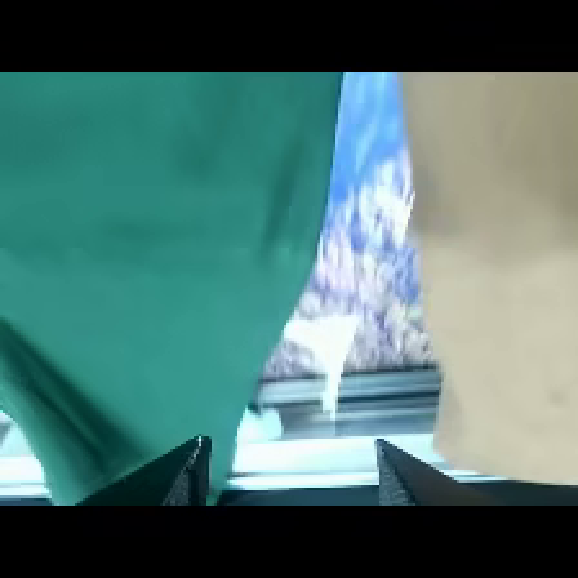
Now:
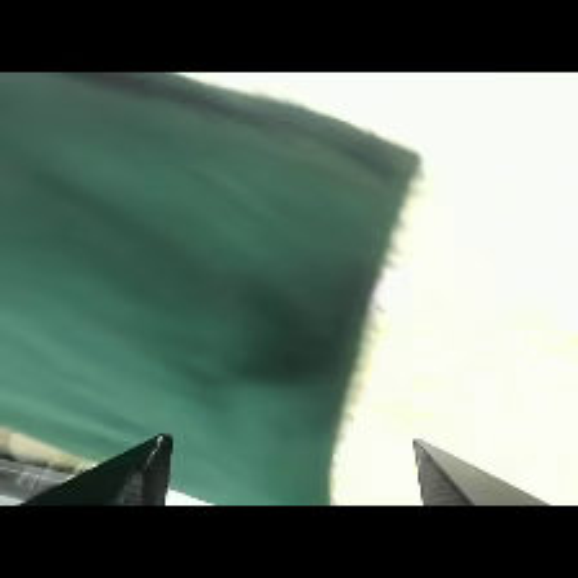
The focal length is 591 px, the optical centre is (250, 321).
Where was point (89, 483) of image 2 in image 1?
on the gripper
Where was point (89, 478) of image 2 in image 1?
on the gripper
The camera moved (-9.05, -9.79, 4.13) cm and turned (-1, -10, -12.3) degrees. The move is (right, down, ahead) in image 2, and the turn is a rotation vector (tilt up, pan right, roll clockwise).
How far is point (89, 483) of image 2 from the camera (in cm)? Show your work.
Match in image 1: it moves with the camera, so can't triangulate
Depth ≈ 14.8 cm
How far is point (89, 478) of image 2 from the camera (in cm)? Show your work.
Match in image 1: it moves with the camera, so can't triangulate
Depth ≈ 15.1 cm
